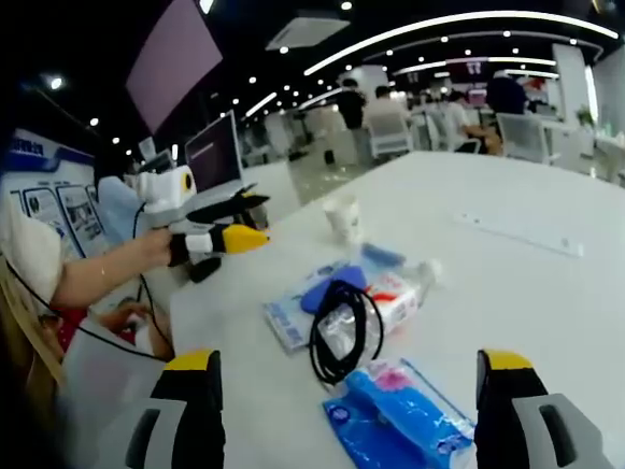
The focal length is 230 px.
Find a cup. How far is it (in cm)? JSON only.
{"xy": [340, 209], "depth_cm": 41.1}
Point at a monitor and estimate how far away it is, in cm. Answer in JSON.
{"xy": [214, 161], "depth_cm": 61.7}
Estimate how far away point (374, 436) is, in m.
0.153
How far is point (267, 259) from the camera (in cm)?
49.1
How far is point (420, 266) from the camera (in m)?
0.289
